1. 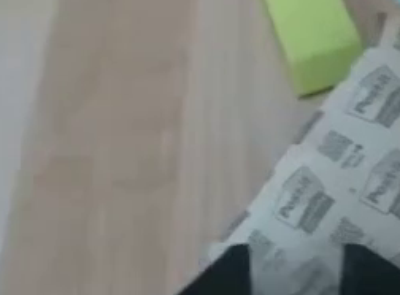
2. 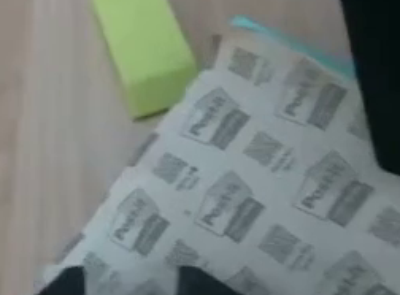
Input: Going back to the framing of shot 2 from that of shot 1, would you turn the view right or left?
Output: right
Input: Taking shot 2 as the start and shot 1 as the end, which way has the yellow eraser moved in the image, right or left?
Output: right
